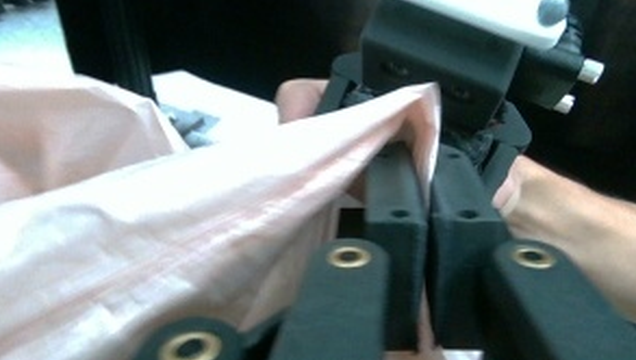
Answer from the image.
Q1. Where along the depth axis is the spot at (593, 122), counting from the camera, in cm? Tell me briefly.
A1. The range from the camera to the spot at (593, 122) is 114.4 centimetres.

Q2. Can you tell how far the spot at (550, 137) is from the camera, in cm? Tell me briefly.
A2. Relative to the camera, the spot at (550, 137) sits at a depth of 121.6 centimetres.

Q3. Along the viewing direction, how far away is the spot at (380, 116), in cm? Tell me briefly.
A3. From the lens, the spot at (380, 116) is about 9.6 centimetres away.

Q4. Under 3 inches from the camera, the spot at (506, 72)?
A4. No.

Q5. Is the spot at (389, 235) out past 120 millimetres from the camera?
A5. No.

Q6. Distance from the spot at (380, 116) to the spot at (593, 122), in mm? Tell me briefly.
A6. distance from the spot at (593, 122) to the spot at (380, 116) is roughly 1268 millimetres

